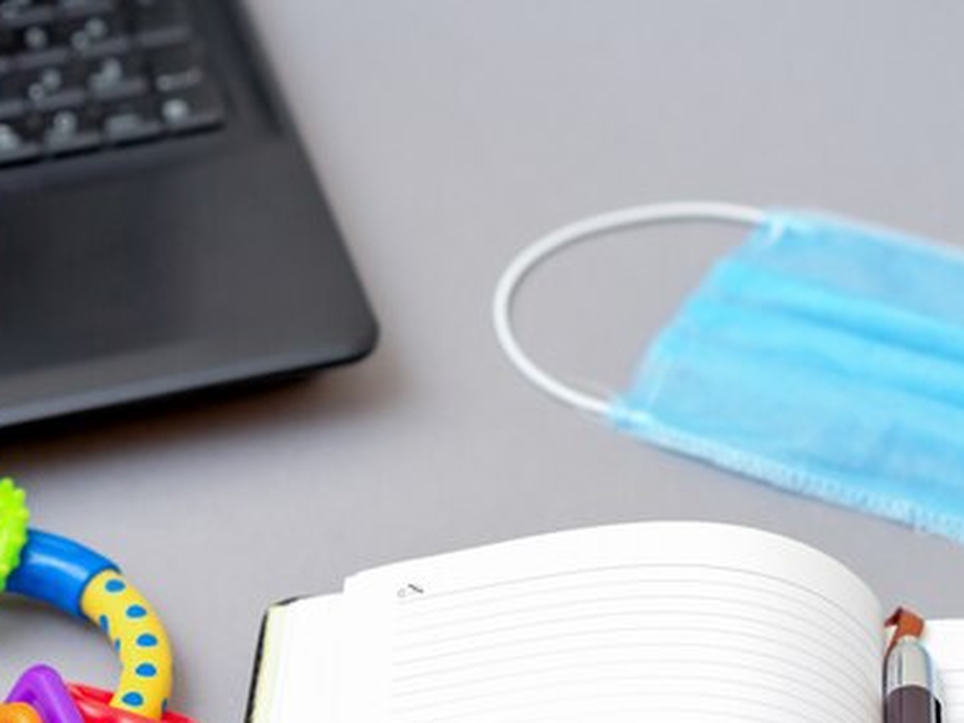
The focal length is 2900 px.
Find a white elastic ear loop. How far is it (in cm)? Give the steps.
Location: (580, 234)
Opposite edges: (501, 349), (721, 201)
Span in pixels = √((721 - 501)² + (349 - 201)²) = 265 px
True span ≈ 7.9 cm
Depth = focal length × true span / span in pixels = 2900 × 7.9 / 265 = 86.5 cm
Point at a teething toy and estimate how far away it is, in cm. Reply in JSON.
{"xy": [24, 721], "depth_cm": 68.4}
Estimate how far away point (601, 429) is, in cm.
80.6
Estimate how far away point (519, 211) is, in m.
0.87
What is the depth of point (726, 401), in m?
0.81
